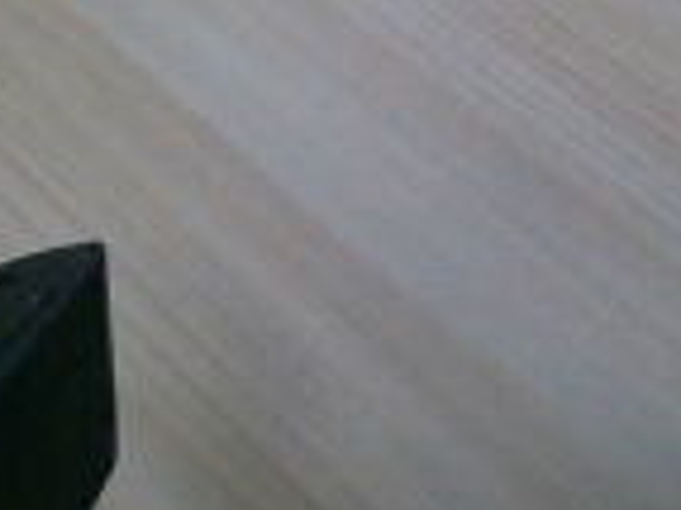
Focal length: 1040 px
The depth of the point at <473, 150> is 6 in.
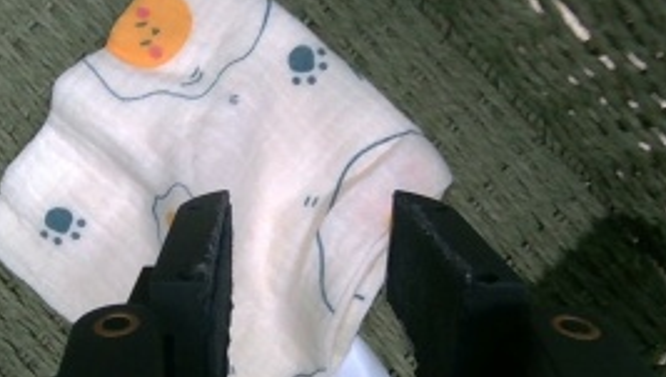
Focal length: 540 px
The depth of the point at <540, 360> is 3 in.
